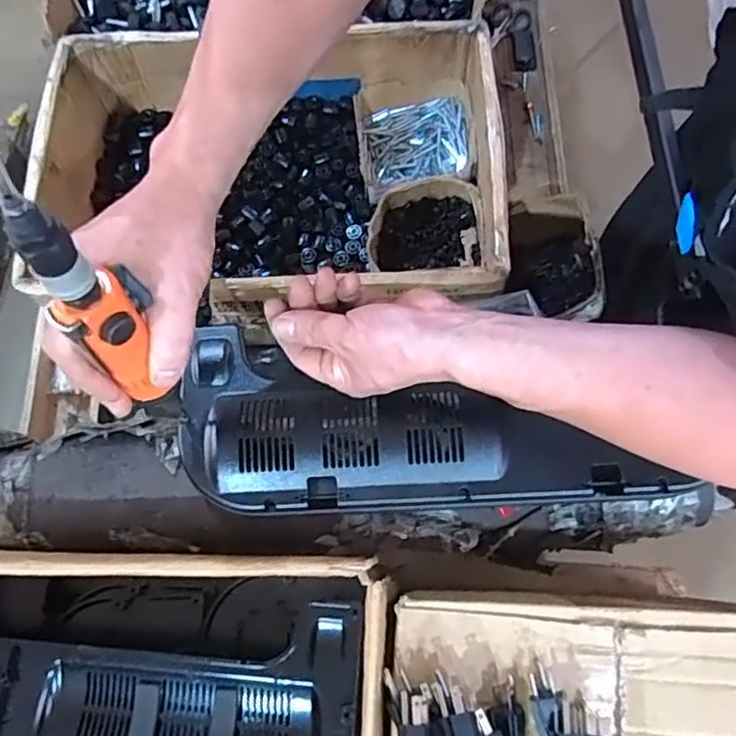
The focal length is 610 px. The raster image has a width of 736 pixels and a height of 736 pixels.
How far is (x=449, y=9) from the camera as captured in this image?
2.813 feet

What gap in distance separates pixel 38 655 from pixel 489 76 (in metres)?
0.75

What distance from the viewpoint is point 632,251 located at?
698 millimetres

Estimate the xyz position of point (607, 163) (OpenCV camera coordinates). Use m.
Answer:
(0.691, -0.589, 1.744)

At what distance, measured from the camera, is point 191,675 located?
1.763 ft

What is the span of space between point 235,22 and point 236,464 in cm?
32.4

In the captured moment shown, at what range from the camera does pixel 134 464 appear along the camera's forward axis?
0.57m

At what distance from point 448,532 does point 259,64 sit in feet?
1.30

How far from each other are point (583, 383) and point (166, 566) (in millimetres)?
335

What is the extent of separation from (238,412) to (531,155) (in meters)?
0.63

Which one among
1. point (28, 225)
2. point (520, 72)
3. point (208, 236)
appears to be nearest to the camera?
point (28, 225)

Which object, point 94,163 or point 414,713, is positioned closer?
point 414,713

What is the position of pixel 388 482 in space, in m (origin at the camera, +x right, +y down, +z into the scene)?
(0.017, 0.094, 0.498)

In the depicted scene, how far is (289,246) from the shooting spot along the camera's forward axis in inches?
32.21

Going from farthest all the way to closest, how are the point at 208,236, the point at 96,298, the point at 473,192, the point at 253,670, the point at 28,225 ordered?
1. the point at 473,192
2. the point at 253,670
3. the point at 208,236
4. the point at 96,298
5. the point at 28,225

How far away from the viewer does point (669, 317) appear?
53.9cm

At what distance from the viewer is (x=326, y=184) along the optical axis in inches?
32.23

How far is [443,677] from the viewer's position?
0.46m

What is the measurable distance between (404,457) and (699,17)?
1.12 metres

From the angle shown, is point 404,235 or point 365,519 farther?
point 404,235

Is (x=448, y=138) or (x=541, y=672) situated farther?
(x=448, y=138)

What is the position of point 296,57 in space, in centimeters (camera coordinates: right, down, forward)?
(-4.6, -19.8, 38.6)

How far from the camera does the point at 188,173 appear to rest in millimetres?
370
